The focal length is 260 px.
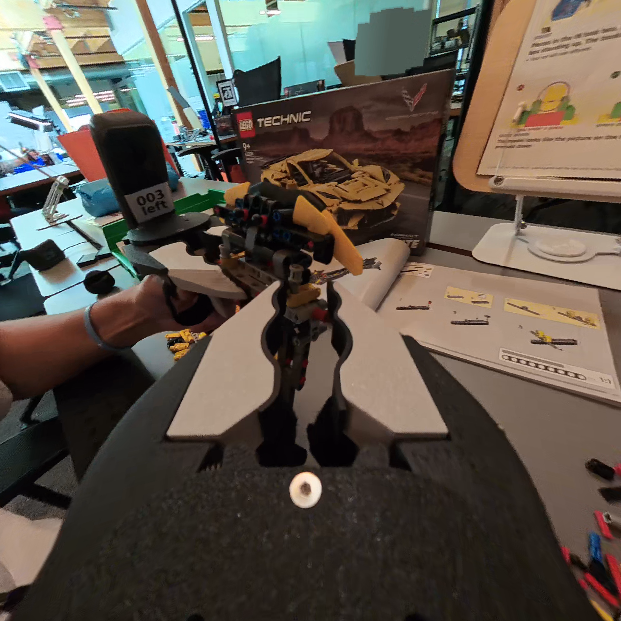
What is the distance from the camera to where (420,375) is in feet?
0.257

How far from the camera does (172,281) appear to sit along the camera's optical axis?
0.187 m

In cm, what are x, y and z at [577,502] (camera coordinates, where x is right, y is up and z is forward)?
(20.4, -14.7, 19.9)

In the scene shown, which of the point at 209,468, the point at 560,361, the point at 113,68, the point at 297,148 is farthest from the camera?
the point at 113,68

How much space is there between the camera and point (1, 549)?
0.669 feet

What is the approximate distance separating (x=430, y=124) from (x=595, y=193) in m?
0.219

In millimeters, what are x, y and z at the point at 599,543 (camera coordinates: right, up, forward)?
(197, -159, 177)

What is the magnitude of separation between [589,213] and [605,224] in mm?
177

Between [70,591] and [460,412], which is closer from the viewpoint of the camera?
[70,591]

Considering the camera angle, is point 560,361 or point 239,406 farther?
point 560,361

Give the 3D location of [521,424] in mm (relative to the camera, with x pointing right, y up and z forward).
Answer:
(200, -108, 247)

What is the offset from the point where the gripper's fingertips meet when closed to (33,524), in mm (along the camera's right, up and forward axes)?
(-251, -210, 85)

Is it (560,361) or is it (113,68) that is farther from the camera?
(113,68)

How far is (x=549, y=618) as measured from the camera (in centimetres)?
3.6

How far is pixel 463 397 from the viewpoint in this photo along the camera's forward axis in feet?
0.236

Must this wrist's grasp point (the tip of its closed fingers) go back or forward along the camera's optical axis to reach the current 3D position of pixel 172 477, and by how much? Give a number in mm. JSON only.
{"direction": "back", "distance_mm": 97}

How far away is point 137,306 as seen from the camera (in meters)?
0.277

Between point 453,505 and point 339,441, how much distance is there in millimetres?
233

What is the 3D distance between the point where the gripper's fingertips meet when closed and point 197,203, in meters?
0.696

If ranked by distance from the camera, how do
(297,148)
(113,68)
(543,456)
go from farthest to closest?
(113,68)
(297,148)
(543,456)

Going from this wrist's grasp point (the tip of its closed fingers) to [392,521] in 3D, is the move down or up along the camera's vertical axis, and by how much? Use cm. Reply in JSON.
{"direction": "down", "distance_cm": 5.2}

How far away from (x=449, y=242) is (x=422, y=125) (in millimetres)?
224

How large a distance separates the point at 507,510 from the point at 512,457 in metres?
0.012

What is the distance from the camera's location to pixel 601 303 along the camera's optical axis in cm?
34.2

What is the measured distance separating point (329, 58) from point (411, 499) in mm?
5189

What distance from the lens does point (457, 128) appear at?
127.7 cm

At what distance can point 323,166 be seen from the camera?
47.9 cm
